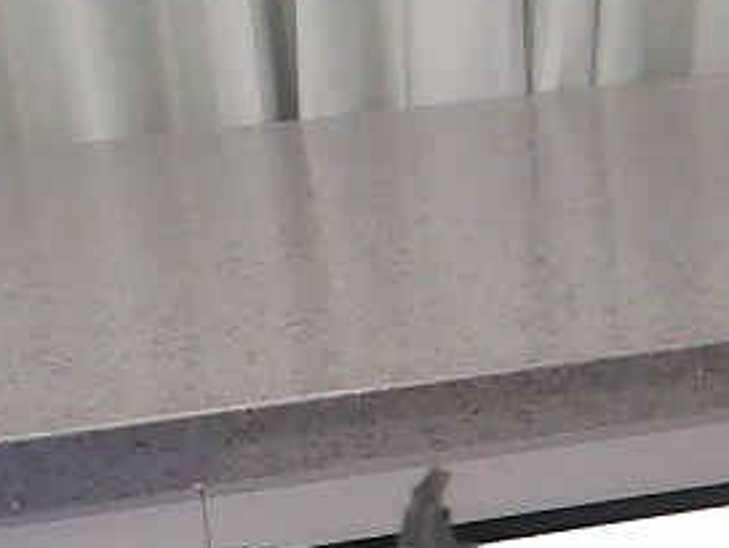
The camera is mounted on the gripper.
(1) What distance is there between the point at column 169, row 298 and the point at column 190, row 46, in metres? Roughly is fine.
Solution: 0.48 m
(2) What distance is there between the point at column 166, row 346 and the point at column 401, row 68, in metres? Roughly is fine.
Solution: 0.61 m
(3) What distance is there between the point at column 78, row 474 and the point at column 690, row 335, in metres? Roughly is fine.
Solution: 0.30 m
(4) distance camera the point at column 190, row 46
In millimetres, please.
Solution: 1208 mm
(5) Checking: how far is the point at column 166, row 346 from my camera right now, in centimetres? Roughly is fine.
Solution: 70 cm
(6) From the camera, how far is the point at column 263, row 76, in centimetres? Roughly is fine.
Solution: 121 cm
